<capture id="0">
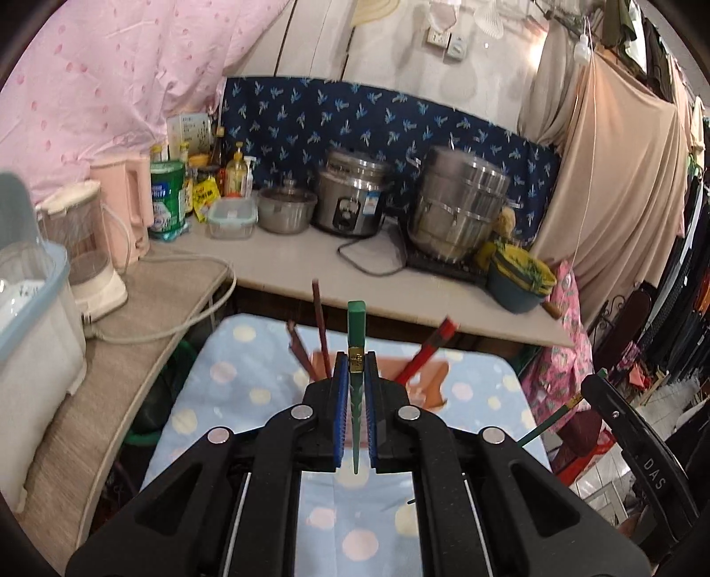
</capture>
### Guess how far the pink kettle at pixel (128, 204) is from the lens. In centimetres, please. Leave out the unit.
40.6

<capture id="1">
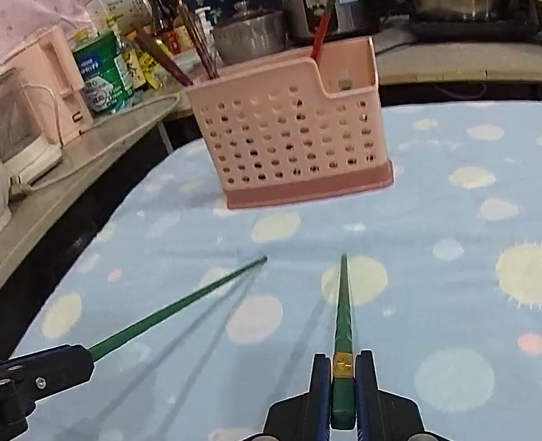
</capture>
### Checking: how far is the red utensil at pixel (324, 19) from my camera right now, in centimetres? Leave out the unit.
36.6

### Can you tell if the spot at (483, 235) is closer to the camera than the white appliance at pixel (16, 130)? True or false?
true

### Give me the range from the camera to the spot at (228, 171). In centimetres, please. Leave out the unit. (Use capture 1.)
43.4

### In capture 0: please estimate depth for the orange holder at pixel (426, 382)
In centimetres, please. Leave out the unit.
37.7

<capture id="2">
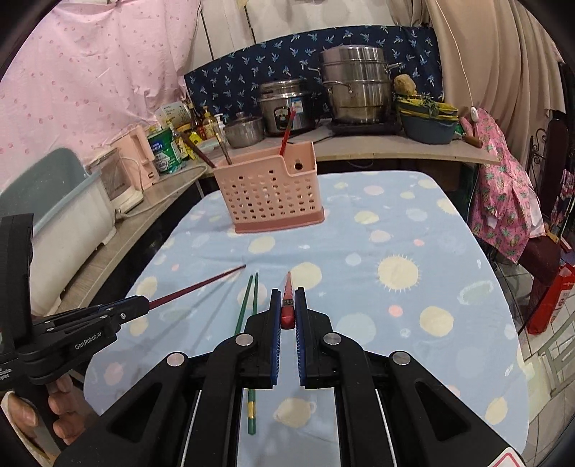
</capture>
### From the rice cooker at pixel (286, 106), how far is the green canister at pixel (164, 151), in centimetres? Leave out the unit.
55.0

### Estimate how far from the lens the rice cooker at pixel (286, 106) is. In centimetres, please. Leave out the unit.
80.8

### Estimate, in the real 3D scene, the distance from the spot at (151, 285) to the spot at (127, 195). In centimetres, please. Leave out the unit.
41.5

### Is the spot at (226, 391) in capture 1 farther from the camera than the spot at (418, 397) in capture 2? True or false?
true

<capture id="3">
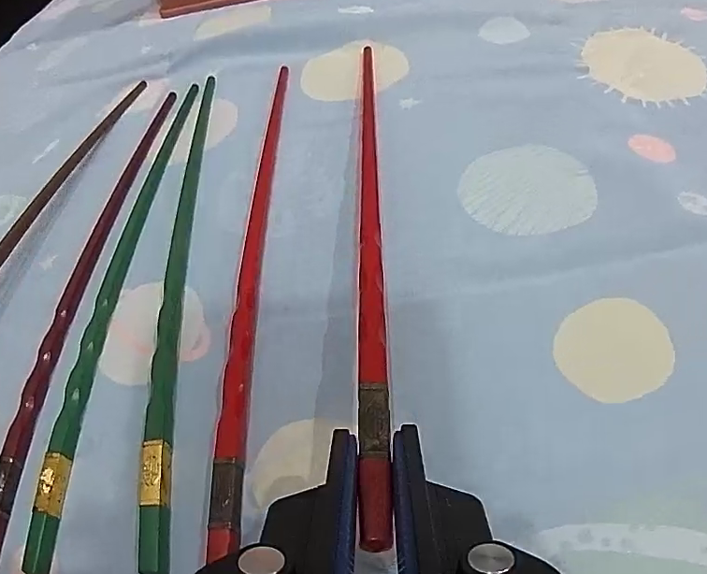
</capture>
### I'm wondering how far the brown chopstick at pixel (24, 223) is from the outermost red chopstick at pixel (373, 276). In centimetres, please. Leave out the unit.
17.1

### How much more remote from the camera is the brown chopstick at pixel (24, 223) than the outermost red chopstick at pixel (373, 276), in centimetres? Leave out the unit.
5.8

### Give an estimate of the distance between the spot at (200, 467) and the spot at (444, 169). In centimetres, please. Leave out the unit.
13.3

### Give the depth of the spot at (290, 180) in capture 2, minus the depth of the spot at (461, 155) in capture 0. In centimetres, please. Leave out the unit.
-27.1

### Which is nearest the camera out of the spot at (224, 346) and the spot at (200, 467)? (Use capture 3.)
spot at (200, 467)

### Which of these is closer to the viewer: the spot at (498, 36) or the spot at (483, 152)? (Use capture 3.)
spot at (483, 152)

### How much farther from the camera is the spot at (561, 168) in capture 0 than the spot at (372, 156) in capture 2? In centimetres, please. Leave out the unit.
22.2

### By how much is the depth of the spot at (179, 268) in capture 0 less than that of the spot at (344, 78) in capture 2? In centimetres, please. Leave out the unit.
11.9

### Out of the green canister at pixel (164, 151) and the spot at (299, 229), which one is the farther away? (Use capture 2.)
green canister at pixel (164, 151)

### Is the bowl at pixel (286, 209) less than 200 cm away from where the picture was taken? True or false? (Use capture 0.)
true

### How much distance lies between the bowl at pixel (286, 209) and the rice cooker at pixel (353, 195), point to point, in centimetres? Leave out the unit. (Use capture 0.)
19.9

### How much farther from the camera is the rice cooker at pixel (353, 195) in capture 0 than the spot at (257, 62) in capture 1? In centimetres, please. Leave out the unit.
37.5

